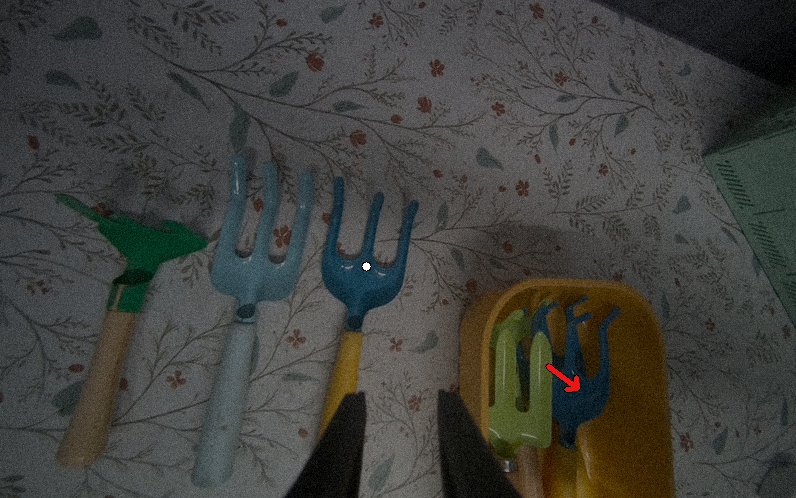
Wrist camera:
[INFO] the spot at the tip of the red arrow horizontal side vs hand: right
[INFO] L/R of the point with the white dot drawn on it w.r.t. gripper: left
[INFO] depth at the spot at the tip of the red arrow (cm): 25.4
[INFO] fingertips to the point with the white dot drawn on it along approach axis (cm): 14.3
